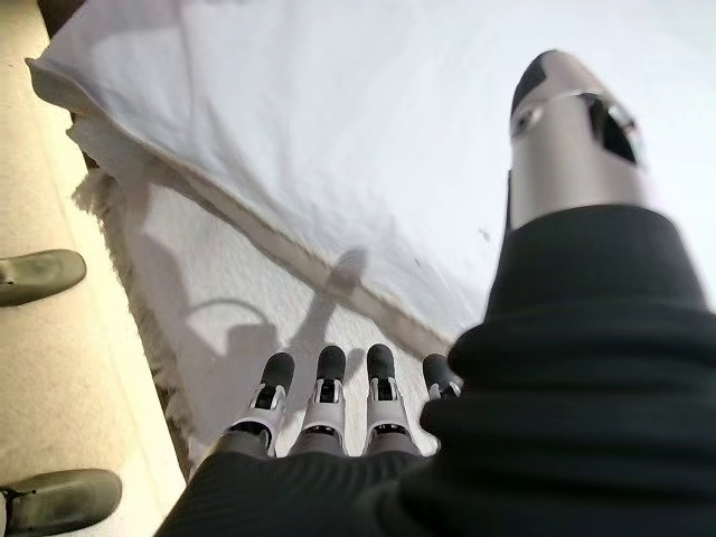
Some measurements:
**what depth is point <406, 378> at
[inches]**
around 9.1 inches

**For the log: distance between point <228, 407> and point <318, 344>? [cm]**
around 7.6 centimetres

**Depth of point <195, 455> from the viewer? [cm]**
around 23.7 centimetres

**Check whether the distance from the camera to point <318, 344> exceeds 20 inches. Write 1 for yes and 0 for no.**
0

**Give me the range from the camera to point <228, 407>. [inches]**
around 9.6 inches

